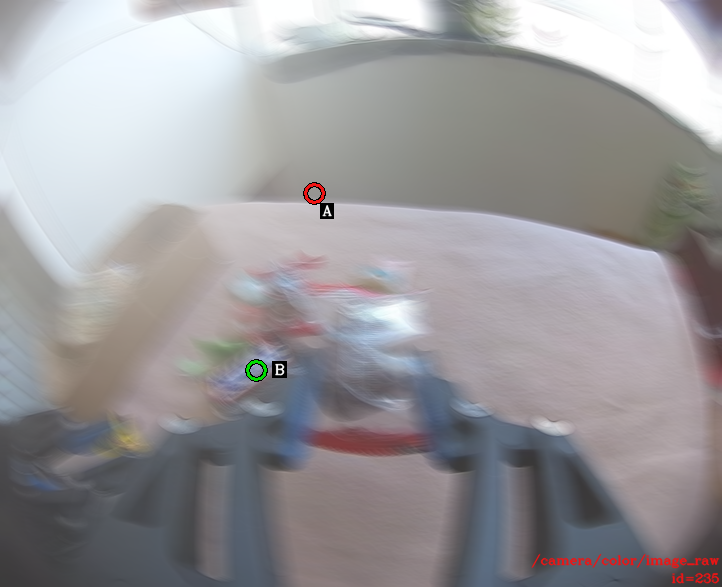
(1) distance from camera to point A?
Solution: 79.3cm
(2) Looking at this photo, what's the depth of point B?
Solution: 17.2cm
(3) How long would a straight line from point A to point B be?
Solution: 70.6cm
